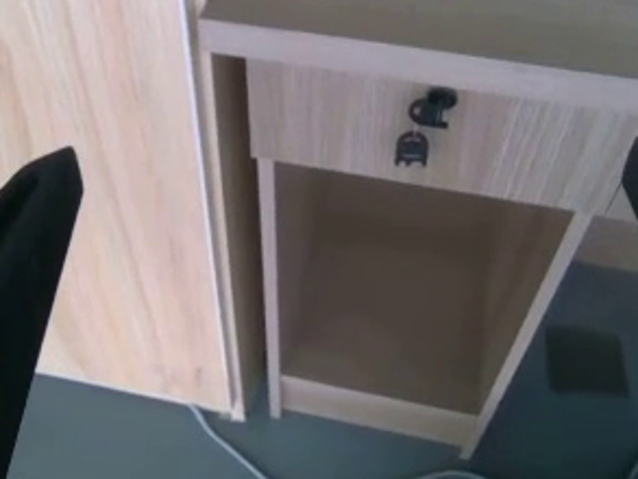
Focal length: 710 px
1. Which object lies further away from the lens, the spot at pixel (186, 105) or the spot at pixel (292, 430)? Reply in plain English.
That's the spot at pixel (292, 430).
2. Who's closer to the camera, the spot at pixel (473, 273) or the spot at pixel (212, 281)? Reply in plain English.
The spot at pixel (212, 281) is the nearer one.
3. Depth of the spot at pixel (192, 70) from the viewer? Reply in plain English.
52.6 cm or so.
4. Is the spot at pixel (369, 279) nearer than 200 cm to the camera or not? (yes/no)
Yes.
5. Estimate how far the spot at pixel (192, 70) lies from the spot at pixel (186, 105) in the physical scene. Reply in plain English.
Just about 3.7 cm.
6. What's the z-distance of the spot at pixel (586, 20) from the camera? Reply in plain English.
50.5 cm.
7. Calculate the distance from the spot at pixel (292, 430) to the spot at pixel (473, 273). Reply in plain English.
Close to 35.0 cm.
